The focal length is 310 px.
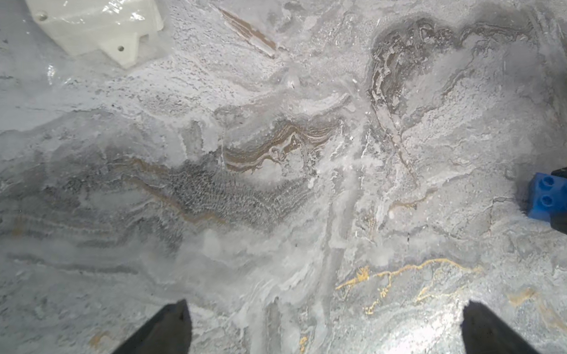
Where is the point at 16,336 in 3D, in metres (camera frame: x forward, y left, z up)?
(0.177, 0.125, -0.070)

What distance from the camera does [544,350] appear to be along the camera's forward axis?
0.223 m

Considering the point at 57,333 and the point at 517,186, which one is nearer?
the point at 57,333

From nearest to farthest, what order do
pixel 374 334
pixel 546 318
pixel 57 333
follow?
pixel 57 333 → pixel 374 334 → pixel 546 318

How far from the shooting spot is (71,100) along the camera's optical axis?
0.198 metres

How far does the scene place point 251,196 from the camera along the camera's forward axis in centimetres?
20.5

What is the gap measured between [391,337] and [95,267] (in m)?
0.178

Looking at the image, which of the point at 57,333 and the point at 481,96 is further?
the point at 481,96

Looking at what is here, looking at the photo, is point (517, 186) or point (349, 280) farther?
point (517, 186)

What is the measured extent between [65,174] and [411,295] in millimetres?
222

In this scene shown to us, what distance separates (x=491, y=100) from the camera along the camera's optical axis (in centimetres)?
25.4

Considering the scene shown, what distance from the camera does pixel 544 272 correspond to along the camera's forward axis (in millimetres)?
234

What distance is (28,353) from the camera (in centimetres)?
17.7

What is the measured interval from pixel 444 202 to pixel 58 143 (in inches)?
9.95

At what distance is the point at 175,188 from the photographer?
0.199 m

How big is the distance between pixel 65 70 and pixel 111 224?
0.089m

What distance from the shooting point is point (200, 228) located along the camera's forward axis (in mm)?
198

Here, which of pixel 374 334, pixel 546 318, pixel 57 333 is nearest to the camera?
pixel 57 333

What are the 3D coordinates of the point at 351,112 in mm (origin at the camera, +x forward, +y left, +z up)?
(228, -52, 46)

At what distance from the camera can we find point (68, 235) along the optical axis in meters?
0.187

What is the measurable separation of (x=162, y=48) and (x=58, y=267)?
0.131 m

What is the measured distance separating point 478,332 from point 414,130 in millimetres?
172

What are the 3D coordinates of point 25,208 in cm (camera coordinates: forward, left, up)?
(18.6, 13.2, -1.4)
